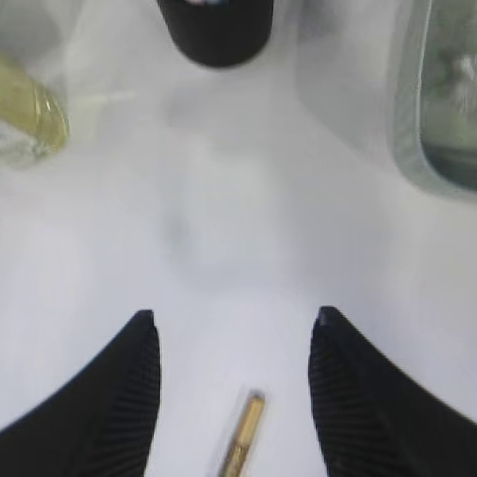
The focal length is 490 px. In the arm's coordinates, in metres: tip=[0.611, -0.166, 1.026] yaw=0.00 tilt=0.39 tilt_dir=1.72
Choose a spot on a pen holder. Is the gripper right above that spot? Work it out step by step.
Pen holder: at (219, 35)
Spot straight below the gripper: (246, 239)
Offset right in the picture ≈ -0.017 m
Offset up in the picture ≈ 0.134 m
Picture right, in the arm's axes = (cos(yaw), sin(yaw)) = (cos(0.00), sin(0.00)) = (1.000, 0.000)
Picture up, in the arm's axes = (-sin(yaw), cos(yaw)) = (0.000, 1.000)
Move = offset right × picture right + offset up × picture up = -0.017 × (1.000, 0.000) + 0.134 × (0.000, 1.000) = (-0.017, 0.134) m
New position = tip + move = (0.611, -0.166) + (-0.017, 0.134) = (0.594, -0.032) m
Distance to move = √((-0.017)² + 0.134²) = 0.135 m
Lined up (within 0.02 m)? 0.135 ≥ 0.02, so no
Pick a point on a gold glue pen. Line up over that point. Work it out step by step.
Gold glue pen: at (247, 426)
Spot straight below the gripper: (246, 239)
Offset right in the picture ≈ 0.001 m
Offset up in the picture ≈ -0.127 m
Picture right, in the arm's axes = (cos(yaw), sin(yaw)) = (cos(0.00), sin(0.00)) = (1.000, 0.000)
Picture up, in the arm's axes = (-sin(yaw), cos(yaw)) = (0.000, 1.000)
Move = offset right × picture right + offset up × picture up = 0.001 × (1.000, 0.000) + (-0.127) × (0.000, 1.000) = (0.001, -0.127) m
New position = tip + move = (0.611, -0.166) + (0.001, -0.127) = (0.612, -0.293) m
Distance to move = √(0.001² + (-0.127)²) = 0.127 m
Lined up to begin with (within 0.02 m)? 0.127 ≥ 0.02, so no
